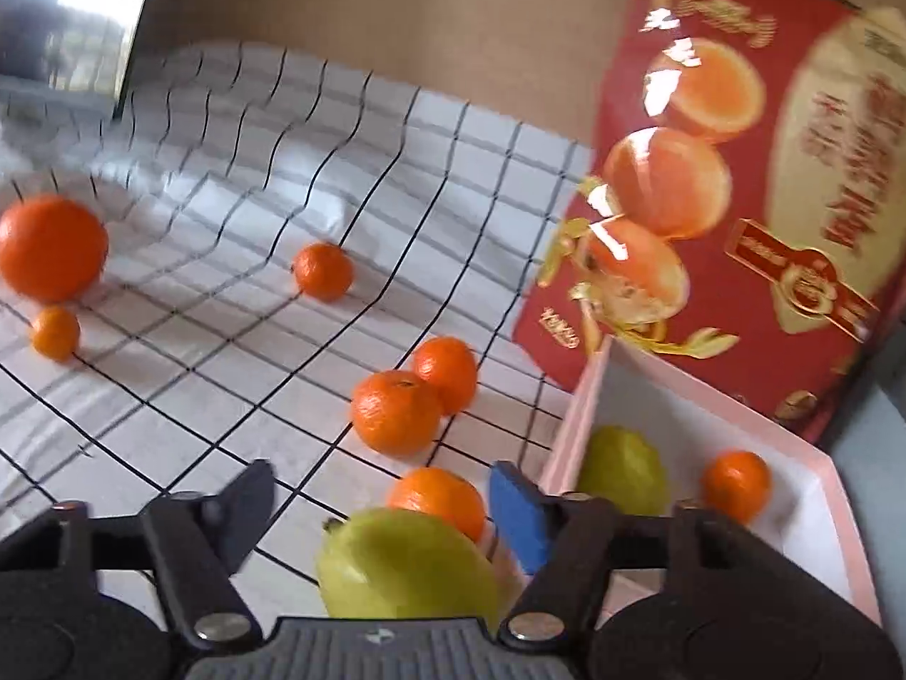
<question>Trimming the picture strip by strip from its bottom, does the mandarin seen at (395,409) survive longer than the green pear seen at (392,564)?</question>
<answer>yes</answer>
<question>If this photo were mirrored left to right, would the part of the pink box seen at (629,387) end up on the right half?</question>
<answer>no</answer>
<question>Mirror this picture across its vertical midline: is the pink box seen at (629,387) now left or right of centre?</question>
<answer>left</answer>
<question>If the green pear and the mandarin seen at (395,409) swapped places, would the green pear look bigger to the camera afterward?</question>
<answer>no</answer>
